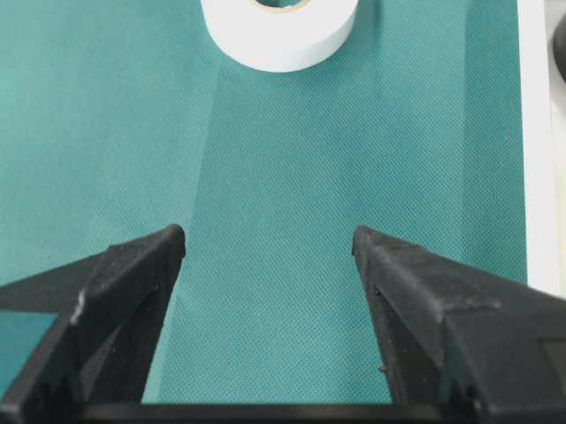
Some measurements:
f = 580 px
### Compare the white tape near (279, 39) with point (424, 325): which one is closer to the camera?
point (424, 325)

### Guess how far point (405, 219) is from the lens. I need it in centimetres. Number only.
25.3

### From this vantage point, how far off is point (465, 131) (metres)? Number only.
0.265

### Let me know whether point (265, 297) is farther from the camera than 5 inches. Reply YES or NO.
YES

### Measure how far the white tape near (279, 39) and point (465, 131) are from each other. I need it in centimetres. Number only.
9.5

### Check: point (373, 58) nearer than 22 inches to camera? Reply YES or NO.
YES

